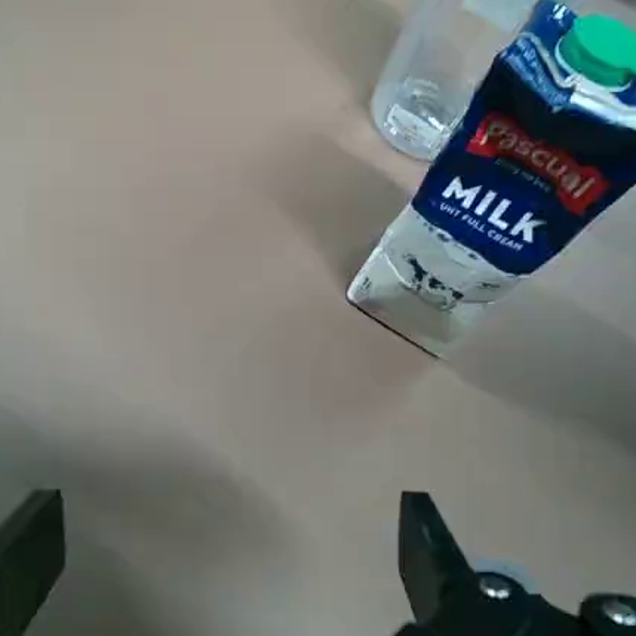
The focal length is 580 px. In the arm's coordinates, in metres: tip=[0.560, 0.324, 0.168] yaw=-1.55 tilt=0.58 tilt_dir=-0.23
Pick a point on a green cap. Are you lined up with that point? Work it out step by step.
Green cap: at (604, 49)
Spot straight below the gripper: (205, 539)
Error right in the image ≈ 0.138 m
Error up in the image ≈ 0.167 m
Image right, in the arm's axes = (cos(yaw), sin(yaw)) = (cos(-1.55), sin(-1.55)) = (0.021, -1.000)
Image up, in the arm's axes = (-sin(yaw), cos(yaw)) = (1.000, 0.021)
Move = error right · image right + error up · image up = 0.138 · (0.021, -1.000) + 0.167 · (1.000, 0.021) = (0.170, -0.134) m
New position = tip + move = (0.560, 0.324) + (0.170, -0.134) = (0.730, 0.190) m
Distance to move = √(0.170² + (-0.134)²) = 0.216 m
Lined up (within 0.02 m)? 0.216 ≥ 0.02, so no
